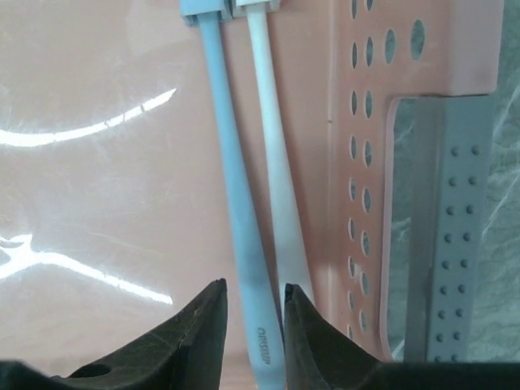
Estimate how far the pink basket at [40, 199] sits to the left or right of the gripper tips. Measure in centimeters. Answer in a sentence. Measured sideways from the fingers, the position of the pink basket at [40, 199] is 8.5 cm to the left.
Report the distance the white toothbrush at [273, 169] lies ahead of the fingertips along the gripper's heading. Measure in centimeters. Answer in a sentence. For the fingertips to be even with the white toothbrush at [273, 169], the arm must advance 4.4 cm.
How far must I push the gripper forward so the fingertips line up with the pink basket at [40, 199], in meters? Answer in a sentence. To be level with the pink basket at [40, 199], the gripper must still advance 0.038 m.
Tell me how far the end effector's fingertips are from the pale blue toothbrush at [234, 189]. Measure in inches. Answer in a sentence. From the fingertips, the distance to the pale blue toothbrush at [234, 189] comes to 1.6 in.
